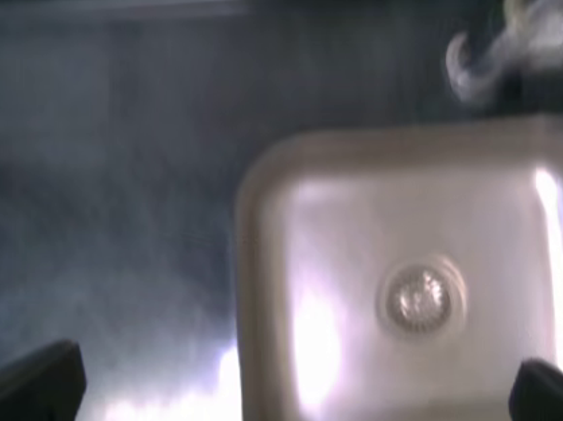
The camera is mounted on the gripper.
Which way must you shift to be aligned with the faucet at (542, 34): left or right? right
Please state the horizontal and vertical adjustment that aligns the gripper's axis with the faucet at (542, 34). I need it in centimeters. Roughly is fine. 20cm to the right and 4cm up
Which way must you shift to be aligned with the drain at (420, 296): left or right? right
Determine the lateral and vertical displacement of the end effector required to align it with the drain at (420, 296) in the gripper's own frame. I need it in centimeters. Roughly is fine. 11cm to the right and 17cm down
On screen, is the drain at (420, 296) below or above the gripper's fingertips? above
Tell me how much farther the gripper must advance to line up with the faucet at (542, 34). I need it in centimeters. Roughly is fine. 33cm
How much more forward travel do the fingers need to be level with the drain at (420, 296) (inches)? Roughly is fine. 10in
